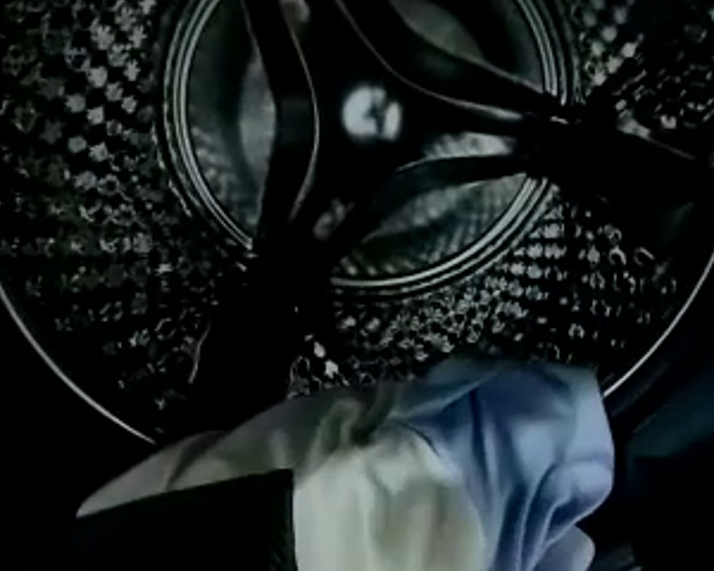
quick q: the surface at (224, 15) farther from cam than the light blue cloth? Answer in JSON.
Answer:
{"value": true}
